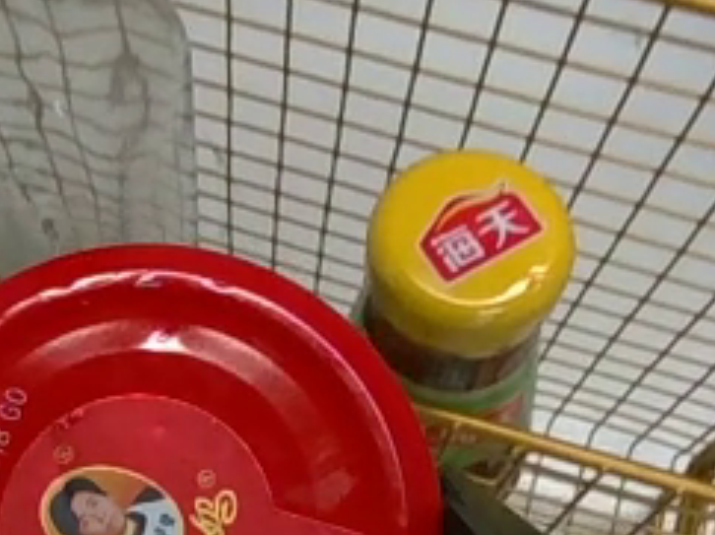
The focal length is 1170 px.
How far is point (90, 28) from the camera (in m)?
0.182
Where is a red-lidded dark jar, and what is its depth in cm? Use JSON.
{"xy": [146, 498], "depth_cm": 12.7}
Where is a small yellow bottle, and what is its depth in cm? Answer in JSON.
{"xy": [468, 234], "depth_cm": 18.6}
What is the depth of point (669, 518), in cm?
38.6
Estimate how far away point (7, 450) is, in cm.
13.0
